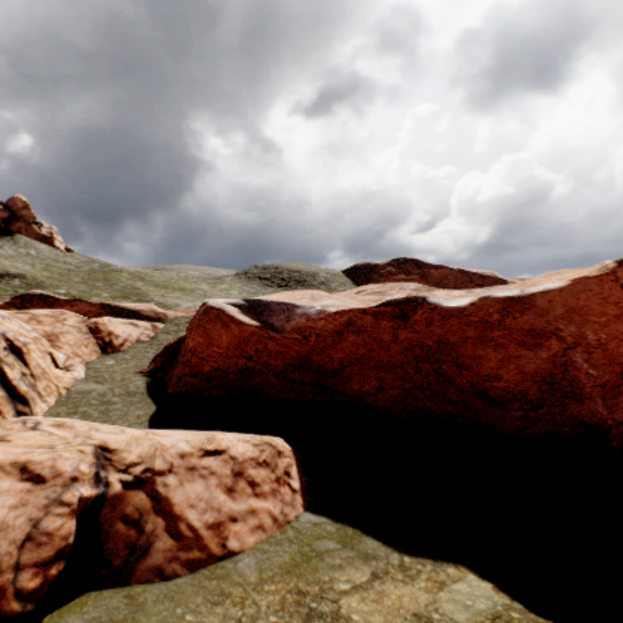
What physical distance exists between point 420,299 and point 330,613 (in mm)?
13868

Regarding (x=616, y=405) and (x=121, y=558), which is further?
(x=616, y=405)

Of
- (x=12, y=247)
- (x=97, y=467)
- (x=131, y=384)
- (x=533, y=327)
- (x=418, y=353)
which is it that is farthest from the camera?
(x=12, y=247)

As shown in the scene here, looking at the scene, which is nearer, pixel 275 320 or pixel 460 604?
pixel 460 604

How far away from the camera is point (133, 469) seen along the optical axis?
14.2 metres

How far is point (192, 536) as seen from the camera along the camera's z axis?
13843 millimetres

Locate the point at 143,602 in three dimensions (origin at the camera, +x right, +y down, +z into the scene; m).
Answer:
(-4.38, 7.61, 11.79)

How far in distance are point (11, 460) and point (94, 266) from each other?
5956cm

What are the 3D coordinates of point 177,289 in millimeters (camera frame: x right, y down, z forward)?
(-16998, -2675, 58953)

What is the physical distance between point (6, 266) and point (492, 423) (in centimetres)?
5583

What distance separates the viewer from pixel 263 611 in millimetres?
12066

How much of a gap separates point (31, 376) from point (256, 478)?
14842mm

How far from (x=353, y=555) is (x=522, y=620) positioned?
15.4 feet

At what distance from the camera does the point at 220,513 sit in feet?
48.5

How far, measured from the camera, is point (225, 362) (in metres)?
25.8

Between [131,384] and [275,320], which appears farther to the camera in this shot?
[131,384]

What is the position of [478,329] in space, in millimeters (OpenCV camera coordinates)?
(7167, 843, 21338)

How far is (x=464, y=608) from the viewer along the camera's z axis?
505 inches

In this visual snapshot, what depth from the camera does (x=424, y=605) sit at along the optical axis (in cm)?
1280

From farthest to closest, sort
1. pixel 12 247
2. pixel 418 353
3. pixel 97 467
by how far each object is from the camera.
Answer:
1. pixel 12 247
2. pixel 418 353
3. pixel 97 467

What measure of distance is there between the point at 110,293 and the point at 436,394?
1578 inches

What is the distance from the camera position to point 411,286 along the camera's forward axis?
1342 inches

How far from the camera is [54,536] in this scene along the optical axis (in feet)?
37.1
